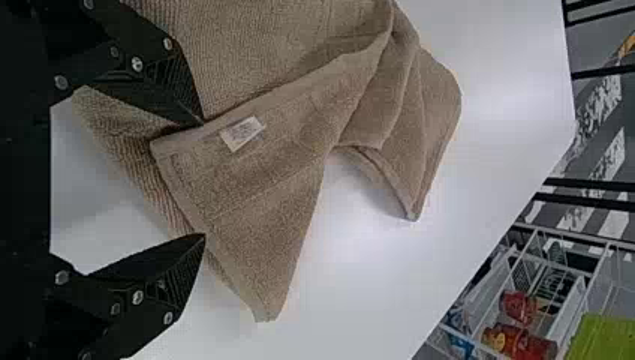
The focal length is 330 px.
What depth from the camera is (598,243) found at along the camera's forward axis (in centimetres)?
152.1

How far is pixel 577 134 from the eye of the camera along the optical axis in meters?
2.747

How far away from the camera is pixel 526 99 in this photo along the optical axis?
487 millimetres

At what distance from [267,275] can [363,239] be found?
11.7 centimetres

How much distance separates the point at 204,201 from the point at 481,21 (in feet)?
1.300

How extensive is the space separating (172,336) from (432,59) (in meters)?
0.336

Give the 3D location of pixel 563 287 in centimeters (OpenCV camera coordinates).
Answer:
(141.1, 63.4, 188.1)

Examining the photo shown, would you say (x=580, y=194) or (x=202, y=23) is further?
(x=580, y=194)

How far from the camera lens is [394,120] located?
0.281 meters

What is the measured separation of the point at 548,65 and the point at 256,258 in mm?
558

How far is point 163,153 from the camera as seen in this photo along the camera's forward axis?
0.195 metres

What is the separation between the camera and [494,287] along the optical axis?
176.6 cm

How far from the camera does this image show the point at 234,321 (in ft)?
0.815

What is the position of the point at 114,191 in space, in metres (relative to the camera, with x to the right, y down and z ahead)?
(-0.126, 0.008, 0.195)

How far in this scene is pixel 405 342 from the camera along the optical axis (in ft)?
1.208

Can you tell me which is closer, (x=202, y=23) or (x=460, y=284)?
(x=202, y=23)

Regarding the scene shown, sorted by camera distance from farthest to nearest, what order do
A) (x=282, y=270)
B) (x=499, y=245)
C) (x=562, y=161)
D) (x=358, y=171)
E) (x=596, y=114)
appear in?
(x=596, y=114), (x=562, y=161), (x=499, y=245), (x=358, y=171), (x=282, y=270)

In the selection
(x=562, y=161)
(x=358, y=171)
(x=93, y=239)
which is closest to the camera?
(x=93, y=239)

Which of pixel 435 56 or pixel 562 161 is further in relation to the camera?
pixel 562 161

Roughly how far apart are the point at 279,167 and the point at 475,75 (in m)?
0.303

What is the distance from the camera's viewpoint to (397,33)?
28.0cm

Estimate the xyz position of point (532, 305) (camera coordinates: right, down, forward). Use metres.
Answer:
(0.886, 0.534, 1.359)

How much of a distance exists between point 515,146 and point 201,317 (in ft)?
1.552
